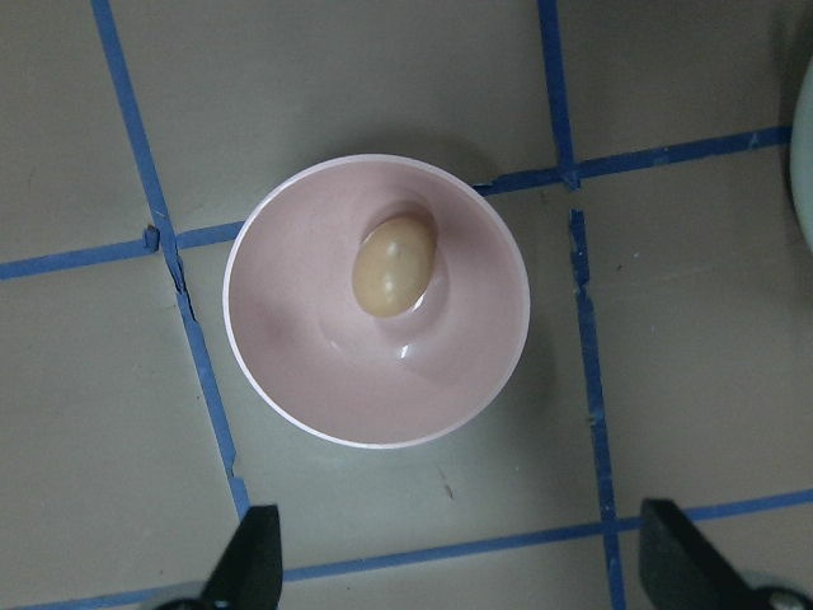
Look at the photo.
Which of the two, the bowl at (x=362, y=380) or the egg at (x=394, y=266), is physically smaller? The egg.
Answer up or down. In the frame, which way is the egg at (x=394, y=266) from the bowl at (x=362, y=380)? Up.
